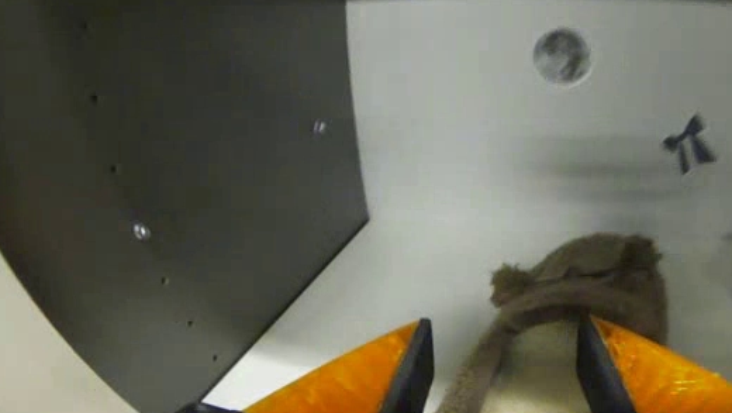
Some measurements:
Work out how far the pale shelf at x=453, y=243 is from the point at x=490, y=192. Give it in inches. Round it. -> 2
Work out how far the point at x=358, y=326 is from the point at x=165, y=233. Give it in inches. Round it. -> 6
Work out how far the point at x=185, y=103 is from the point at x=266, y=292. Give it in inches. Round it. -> 6
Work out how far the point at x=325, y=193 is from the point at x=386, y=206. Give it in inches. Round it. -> 3
